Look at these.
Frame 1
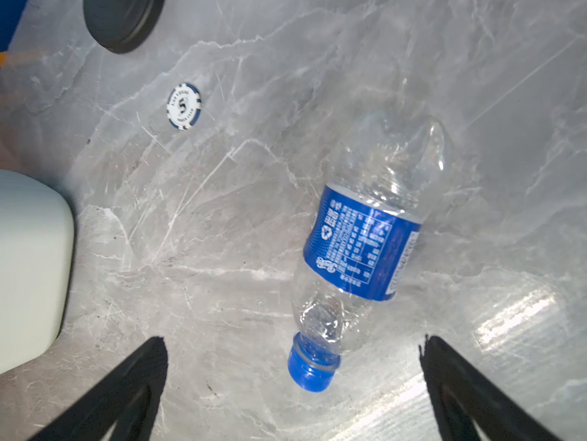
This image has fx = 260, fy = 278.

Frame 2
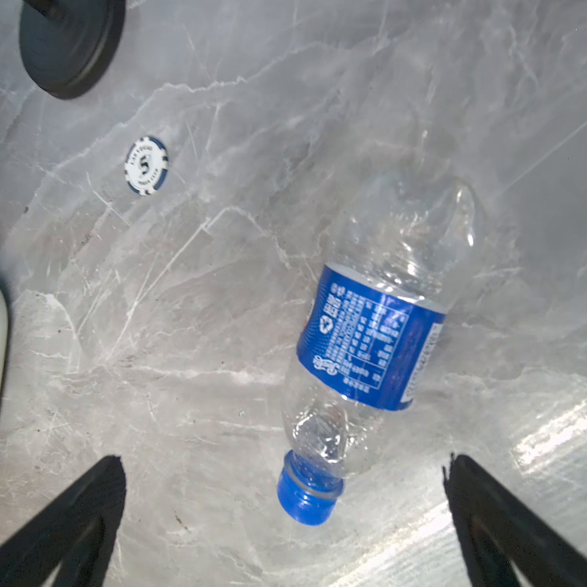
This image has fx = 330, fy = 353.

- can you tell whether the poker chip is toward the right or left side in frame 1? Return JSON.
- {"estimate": "left"}
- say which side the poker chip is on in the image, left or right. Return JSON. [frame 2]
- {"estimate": "left"}
